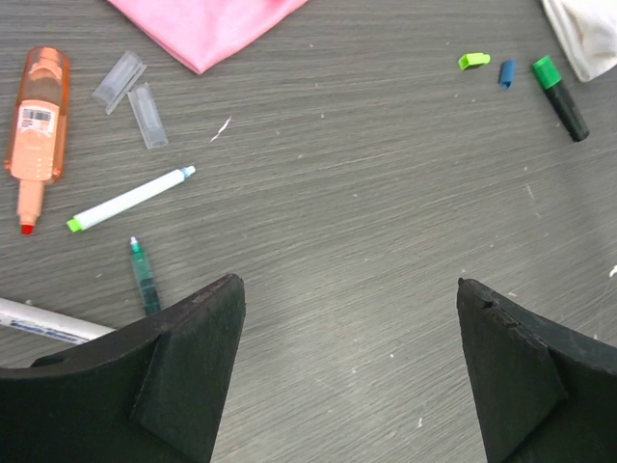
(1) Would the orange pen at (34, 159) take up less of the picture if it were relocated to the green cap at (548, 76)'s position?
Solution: yes
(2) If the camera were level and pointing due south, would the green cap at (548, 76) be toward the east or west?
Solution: west
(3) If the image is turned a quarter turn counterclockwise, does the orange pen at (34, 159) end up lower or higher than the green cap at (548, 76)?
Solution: lower
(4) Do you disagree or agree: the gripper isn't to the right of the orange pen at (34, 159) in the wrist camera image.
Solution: disagree
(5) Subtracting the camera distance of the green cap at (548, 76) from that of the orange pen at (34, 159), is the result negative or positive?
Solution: negative
